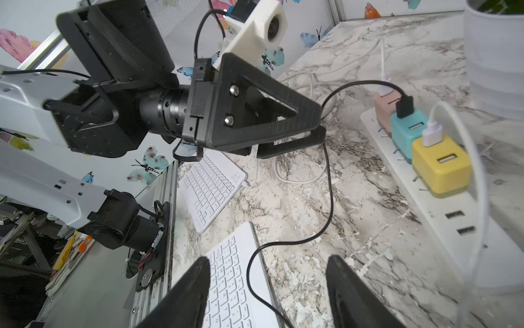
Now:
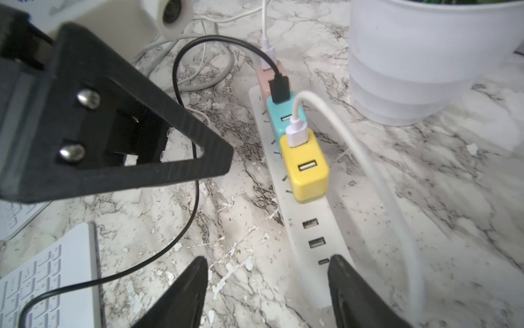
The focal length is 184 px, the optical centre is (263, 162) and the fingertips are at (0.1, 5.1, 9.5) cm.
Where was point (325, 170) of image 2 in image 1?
[468, 160]
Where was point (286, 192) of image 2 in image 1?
[420, 190]
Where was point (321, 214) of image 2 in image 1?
[466, 207]
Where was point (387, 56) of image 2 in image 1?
[519, 57]
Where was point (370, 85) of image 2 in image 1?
[502, 86]
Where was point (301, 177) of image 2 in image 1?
[442, 168]
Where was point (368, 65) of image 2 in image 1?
[495, 69]
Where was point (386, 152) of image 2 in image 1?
out of view
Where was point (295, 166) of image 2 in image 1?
[434, 160]
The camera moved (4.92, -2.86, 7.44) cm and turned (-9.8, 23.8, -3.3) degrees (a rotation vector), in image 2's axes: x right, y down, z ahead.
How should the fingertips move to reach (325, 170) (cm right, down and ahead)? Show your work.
In image 1: (468, 160)
Lens distortion: small
Without the rotation = (468, 160) rotated by (9.8, -23.8, 3.3) degrees = (348, 140)
Parallax in y = 140 - 170 = -30 px
Pixels from centre = 140 - 162 = -22 px
Depth = (focal length * move down - pixels from centre * move ahead) / parallax = (184 * (-2.86) - (-22) * 7.44) / (-30) = (-526.24 - (-163.68)) / (-30) = -362.56 / (-30) = 12.1 cm
Right of the camera = (x - centre x) * depth / focal length = (325 - 263) * 12.1 / 184 = 4.1 cm
Down from the camera = (y - centre y) * depth / focal length = (170 - 162) * 12.1 / 184 = 0.5 cm
From the fingertips = (right, down, depth) - fingertips = (4.1, 0.5, 12.1) - (0.1, 5.1, 9.5) = (4.0, -4.6, 2.6) cm
Between the fingers? no
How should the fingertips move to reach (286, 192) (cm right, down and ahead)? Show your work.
In image 1: (420, 190)
Lens distortion: small
Without the rotation = (420, 190) rotated by (9.8, -23.8, 3.3) degrees = (316, 161)
Parallax in y = 161 - 192 = -31 px
Pixels from centre = 161 - 162 = -1 px
Depth = (focal length * move down - pixels from centre * move ahead) / parallax = (184 * (-2.86) - (-1) * 7.44) / (-31) = (-526.24 - (-7.44)) / (-31) = -518.8 / (-31) = 16.7 cm
Right of the camera ~ 2.1 cm
Down from the camera ~ 2.5 cm
From the fingertips = (right, down, depth) - fingertips = (2.1, 2.5, 16.7) - (0.1, 5.1, 9.5) = (2.0, -2.6, 7.2) cm
Between the fingers? no
